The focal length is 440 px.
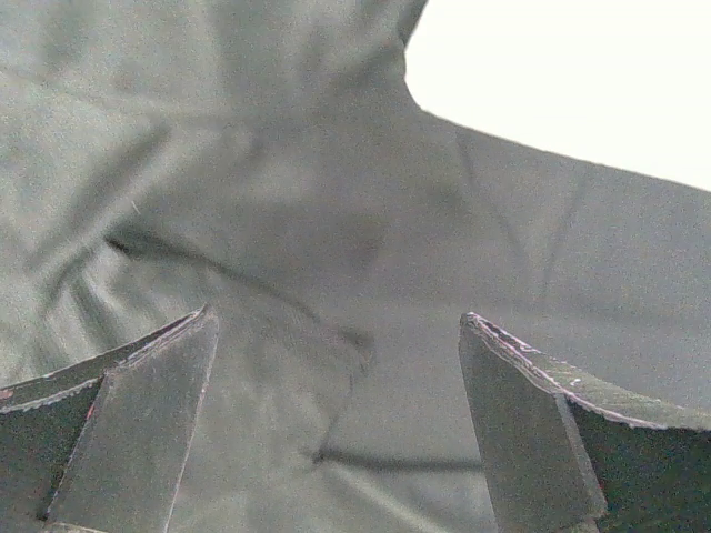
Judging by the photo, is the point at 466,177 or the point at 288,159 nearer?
the point at 288,159

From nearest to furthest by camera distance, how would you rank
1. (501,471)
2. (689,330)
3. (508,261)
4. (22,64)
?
1. (501,471)
2. (22,64)
3. (508,261)
4. (689,330)

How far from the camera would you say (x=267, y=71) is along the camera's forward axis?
0.573 ft

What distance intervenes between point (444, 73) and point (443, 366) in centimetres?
15.5

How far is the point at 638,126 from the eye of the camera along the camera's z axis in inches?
9.16

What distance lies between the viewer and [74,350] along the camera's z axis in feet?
0.621

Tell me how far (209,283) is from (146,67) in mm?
91

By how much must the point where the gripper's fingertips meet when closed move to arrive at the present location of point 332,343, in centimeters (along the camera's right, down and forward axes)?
(-0.5, 2.1, 7.6)

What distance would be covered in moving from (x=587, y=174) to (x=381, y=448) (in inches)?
7.65

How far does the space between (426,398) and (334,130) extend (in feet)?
0.524

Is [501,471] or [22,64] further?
[22,64]

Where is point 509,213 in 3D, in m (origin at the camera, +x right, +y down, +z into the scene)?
(0.082, -0.029, 0.229)

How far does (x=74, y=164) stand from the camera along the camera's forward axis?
166mm

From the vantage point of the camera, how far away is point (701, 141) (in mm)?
248

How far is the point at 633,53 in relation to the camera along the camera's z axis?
0.217 meters

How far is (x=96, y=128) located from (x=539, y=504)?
18.6 cm

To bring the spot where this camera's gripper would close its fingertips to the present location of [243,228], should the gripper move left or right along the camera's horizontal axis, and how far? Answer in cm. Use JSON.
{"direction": "left", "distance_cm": 4.3}

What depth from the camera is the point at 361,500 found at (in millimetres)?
269

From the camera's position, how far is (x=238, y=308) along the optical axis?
204mm

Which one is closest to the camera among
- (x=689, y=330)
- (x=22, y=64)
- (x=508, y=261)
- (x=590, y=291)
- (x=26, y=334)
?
(x=22, y=64)

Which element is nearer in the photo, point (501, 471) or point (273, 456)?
point (501, 471)

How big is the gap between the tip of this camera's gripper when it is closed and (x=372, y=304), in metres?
0.076

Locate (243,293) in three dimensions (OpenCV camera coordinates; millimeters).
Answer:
(-51, 11, 203)

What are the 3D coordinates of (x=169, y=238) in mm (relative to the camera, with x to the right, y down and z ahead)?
(-79, -13, 185)

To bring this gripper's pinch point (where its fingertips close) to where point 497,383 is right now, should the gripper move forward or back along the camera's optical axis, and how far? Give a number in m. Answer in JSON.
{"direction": "back", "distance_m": 0.039}

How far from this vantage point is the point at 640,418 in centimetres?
6.3

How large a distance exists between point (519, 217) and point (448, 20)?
10.3 cm
